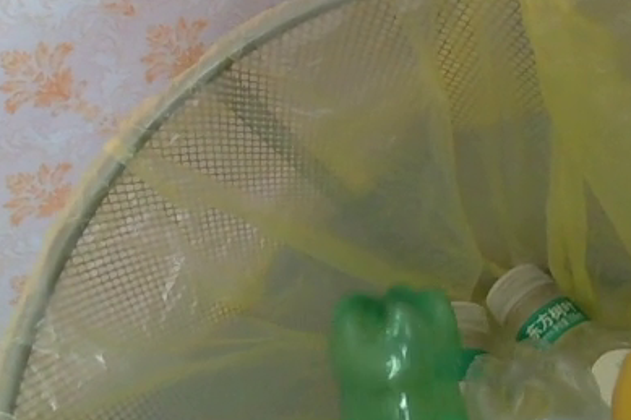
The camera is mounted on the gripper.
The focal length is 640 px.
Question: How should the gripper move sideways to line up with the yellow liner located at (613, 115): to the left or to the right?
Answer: right

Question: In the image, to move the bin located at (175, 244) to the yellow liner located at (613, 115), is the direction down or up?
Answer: up

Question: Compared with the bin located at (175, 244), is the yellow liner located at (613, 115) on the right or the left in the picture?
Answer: right

